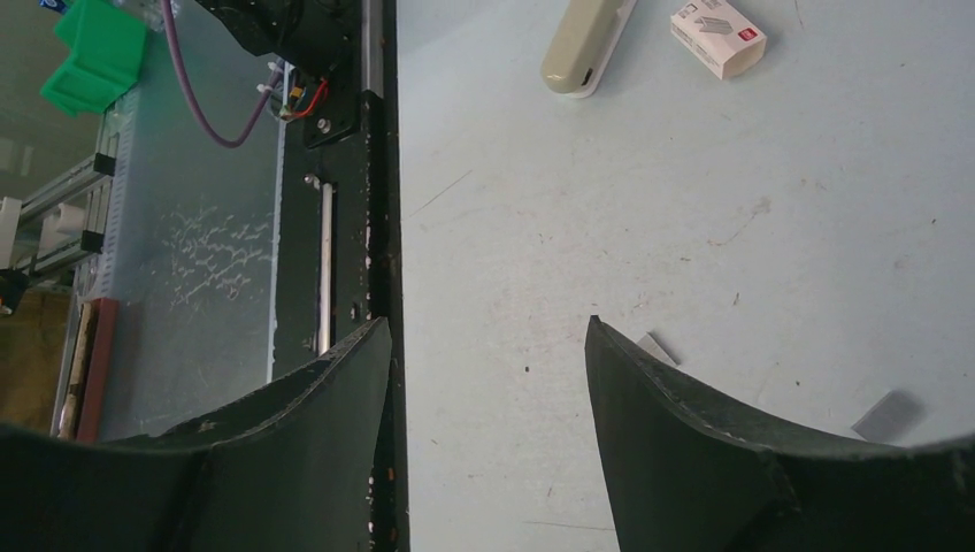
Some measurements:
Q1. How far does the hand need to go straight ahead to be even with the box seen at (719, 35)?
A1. About 21.9 centimeters

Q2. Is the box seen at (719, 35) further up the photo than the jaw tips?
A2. Yes

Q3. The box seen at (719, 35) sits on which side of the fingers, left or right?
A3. Right

